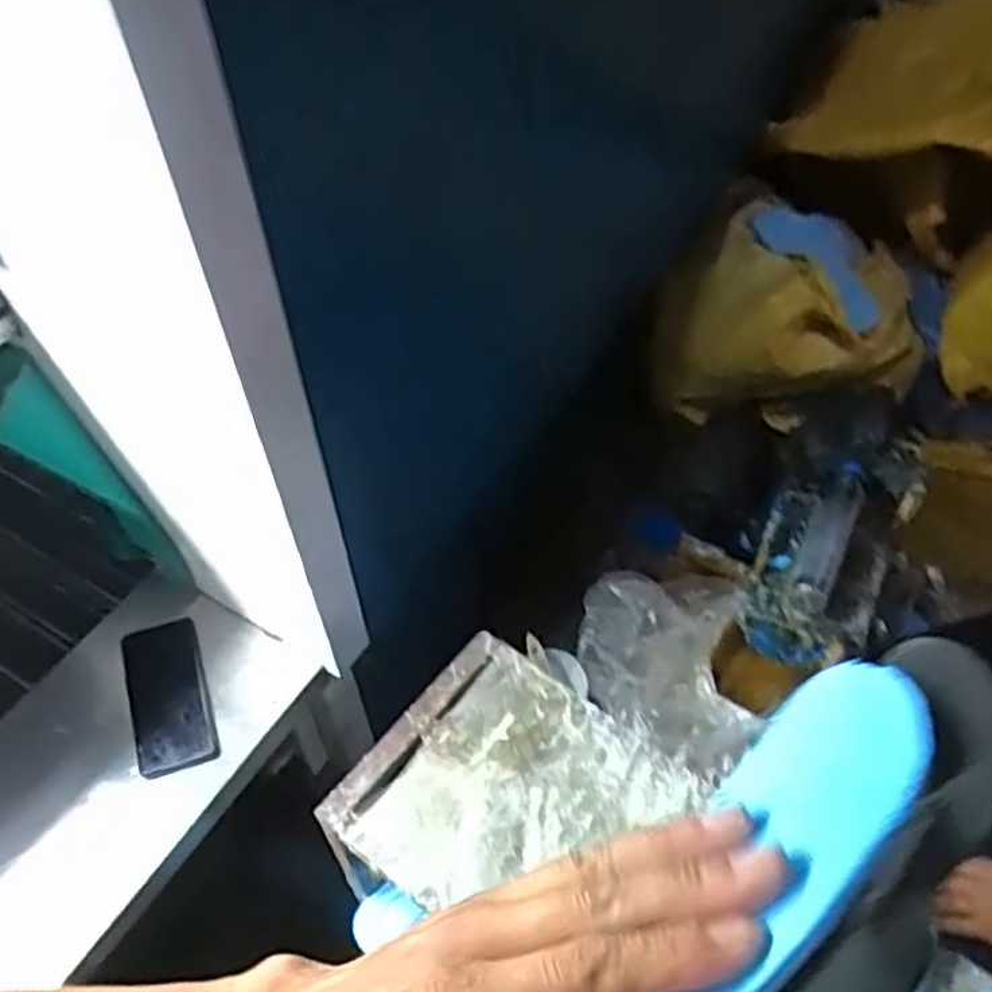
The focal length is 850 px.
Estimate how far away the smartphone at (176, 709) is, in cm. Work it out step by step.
Opposite edges: (152, 627), (182, 770)
Physical span across the line of sight ≈ 14.7 cm
Apparent span = √((182 - 152)² + (770 - 627)²) = 146 px
Depth = focal length · physical span / apparent span = 850 · 14.7 / 146 = 85.6 cm
